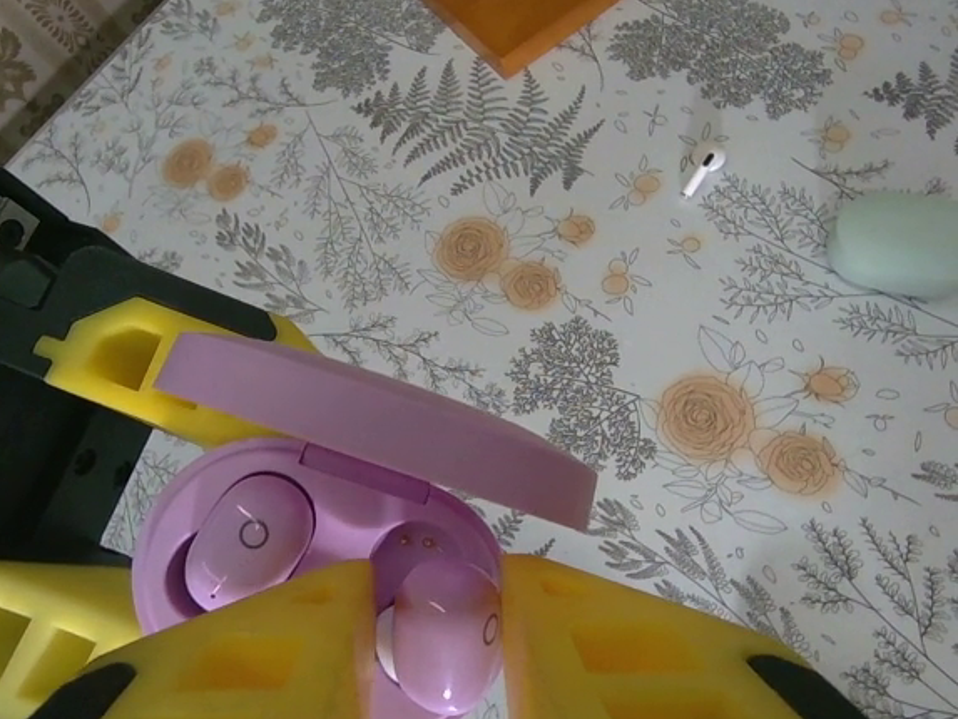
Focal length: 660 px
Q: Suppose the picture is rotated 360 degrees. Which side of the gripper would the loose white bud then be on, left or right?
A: right
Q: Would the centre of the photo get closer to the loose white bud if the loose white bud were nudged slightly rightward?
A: no
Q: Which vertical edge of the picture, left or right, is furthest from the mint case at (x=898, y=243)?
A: left
